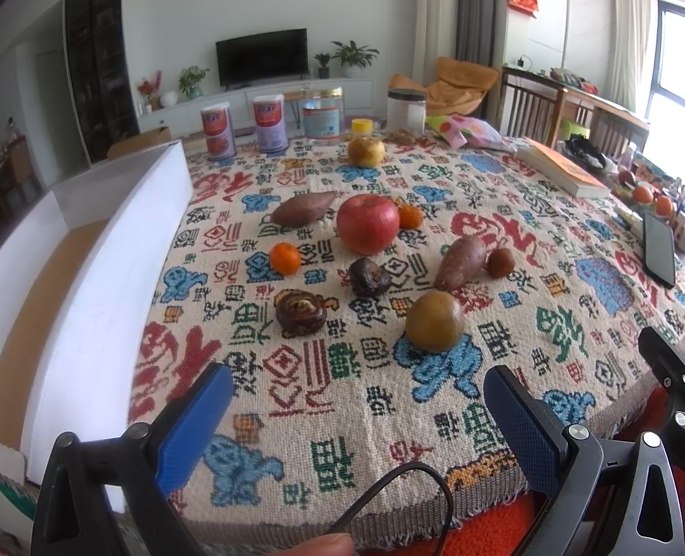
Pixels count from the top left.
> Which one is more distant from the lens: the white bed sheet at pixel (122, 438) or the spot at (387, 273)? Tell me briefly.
This photo doesn't show any white bed sheet.
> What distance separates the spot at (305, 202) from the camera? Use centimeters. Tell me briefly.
The camera sees the spot at (305, 202) at a depth of 35.0 centimetres.
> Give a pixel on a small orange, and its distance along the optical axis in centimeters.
(285, 258), 29.0 centimetres
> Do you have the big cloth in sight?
yep
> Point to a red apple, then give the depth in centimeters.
(368, 224), 28.9 centimetres
